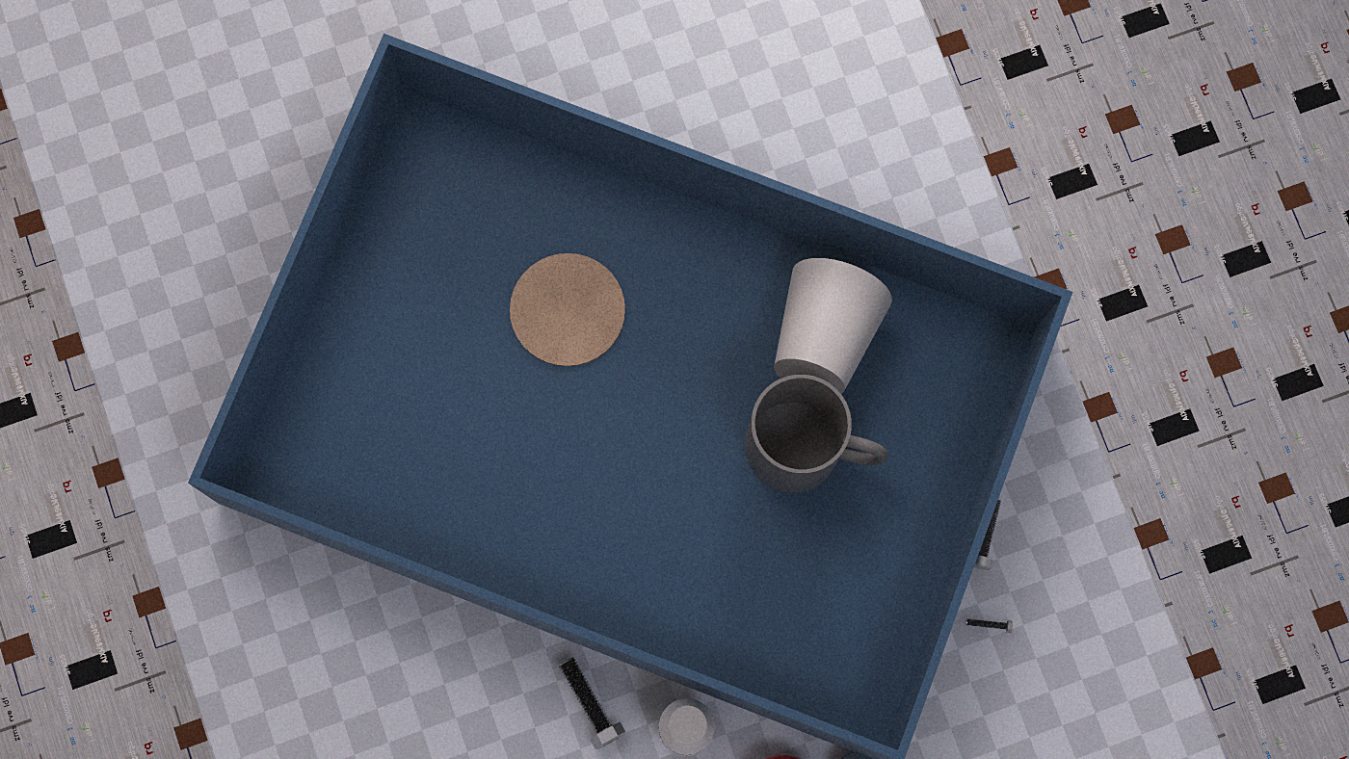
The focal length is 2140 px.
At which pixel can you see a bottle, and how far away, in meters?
(686, 727), 1.662 meters

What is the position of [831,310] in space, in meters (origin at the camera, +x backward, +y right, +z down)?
(-1.745, 0.128, -0.056)

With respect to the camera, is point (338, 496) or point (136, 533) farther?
point (136, 533)

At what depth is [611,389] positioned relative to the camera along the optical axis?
1.820 metres

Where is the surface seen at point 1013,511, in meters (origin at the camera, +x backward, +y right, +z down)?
(-1.807, 0.286, 0.112)

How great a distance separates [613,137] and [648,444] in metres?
0.261

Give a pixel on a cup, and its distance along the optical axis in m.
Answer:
(829,320), 1.742 m

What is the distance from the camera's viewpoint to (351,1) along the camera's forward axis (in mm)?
1886

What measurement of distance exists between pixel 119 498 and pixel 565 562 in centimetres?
94.5

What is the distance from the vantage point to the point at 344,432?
1810mm

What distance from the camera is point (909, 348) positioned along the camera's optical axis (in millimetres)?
1830

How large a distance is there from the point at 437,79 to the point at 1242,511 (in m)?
1.233

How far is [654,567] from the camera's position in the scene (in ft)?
5.877

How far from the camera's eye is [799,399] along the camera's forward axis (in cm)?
179.9

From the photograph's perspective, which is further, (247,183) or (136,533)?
(136,533)

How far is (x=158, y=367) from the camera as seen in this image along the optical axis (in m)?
1.822

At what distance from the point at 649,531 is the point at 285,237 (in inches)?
15.95

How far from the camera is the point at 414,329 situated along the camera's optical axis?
1828 mm

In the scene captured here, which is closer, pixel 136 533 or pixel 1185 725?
pixel 1185 725
